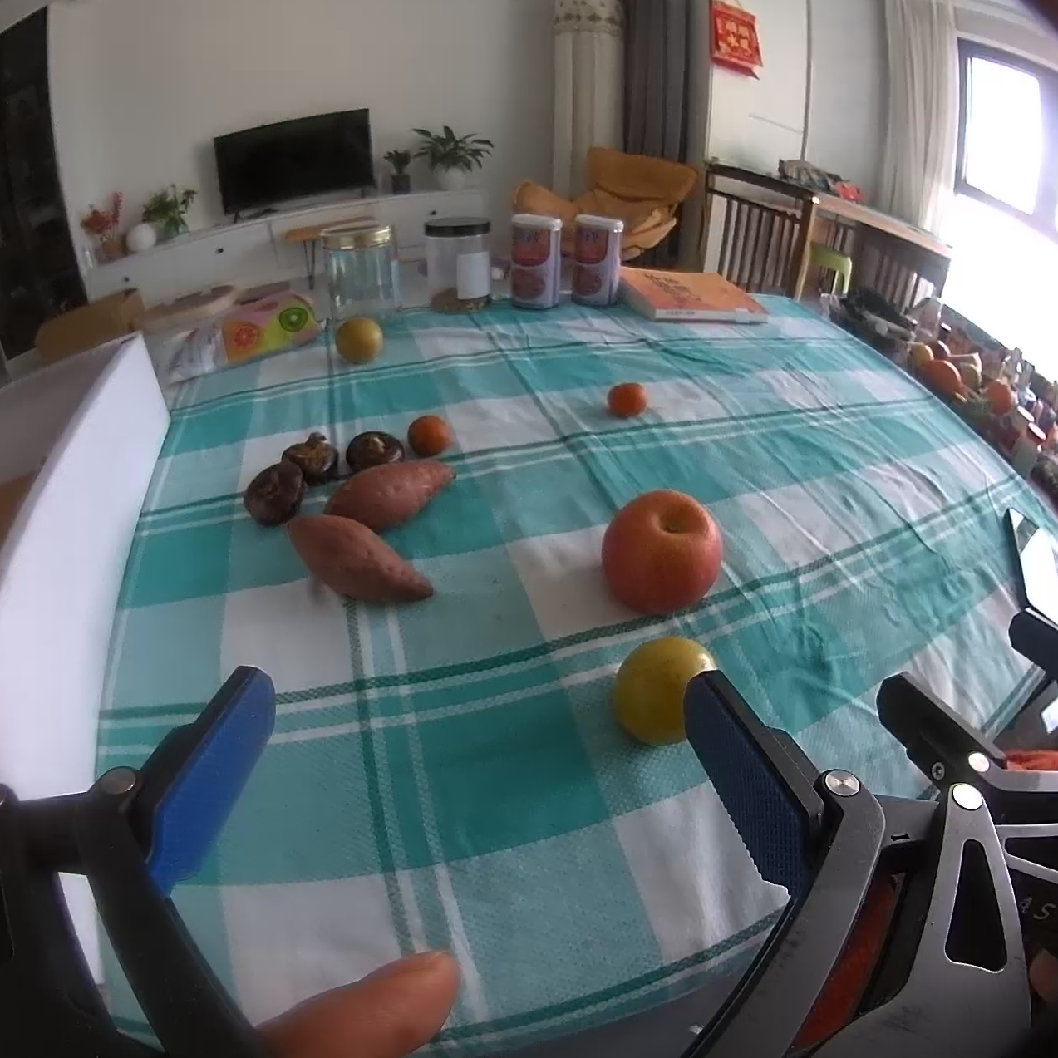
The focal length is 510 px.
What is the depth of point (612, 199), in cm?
195.2
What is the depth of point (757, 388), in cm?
46.5
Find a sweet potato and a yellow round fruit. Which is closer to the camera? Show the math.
Sweet potato: at (337, 549), depth ≈ 26.7 cm
Yellow round fruit: at (655, 673), depth ≈ 20.2 cm
Comparison: 20.2 < 26.7
Closer: yellow round fruit
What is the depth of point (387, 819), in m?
0.196
